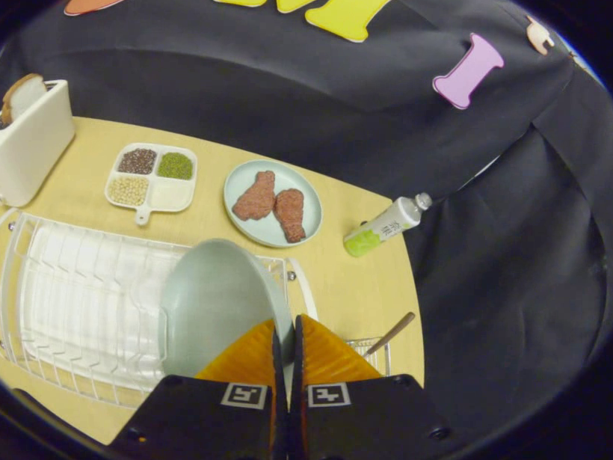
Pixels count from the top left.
Prompt: Estimate the real-world distance between the brown spoon handle at column 390, row 334 and the light blue dish at column 273, row 203.
Response: 33.5 centimetres

Prompt: Between the light blue dish at column 273, row 203 and the brown spoon handle at column 390, row 334, which is nearer the lens?
Response: The brown spoon handle

Prompt: Depth to the light wooden table at column 357, row 292, please.
Response: 48.3 centimetres

Prompt: From where this photo was taken, how far away is the small bottle at column 388, row 227?
Response: 41.7 centimetres

Prompt: If you measured straight from the small bottle at column 388, row 227 to the light wooden table at column 357, row 292 with a ruler, what would you get?
Response: 17.4 centimetres

Prompt: how far is it the surface at column 97, row 146 to the surface at column 127, row 300
Response: 38.0 centimetres

